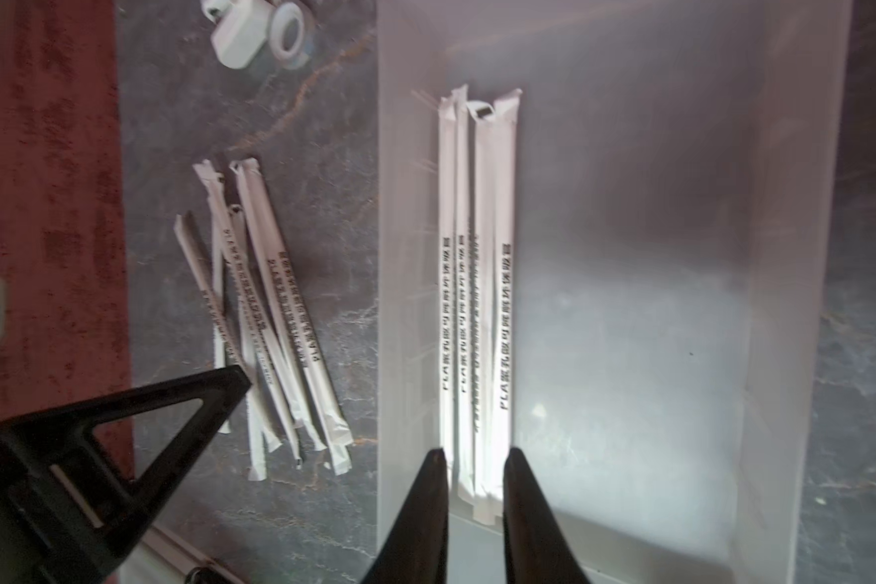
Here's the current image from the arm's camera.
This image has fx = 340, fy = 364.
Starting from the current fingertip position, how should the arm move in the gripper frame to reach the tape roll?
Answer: 14.7cm left, 14.6cm up and 26.1cm forward
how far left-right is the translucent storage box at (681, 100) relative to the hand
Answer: 9.9cm right
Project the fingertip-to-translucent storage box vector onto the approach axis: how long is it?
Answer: 11.8cm
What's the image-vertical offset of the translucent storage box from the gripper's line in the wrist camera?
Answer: 8.9cm up
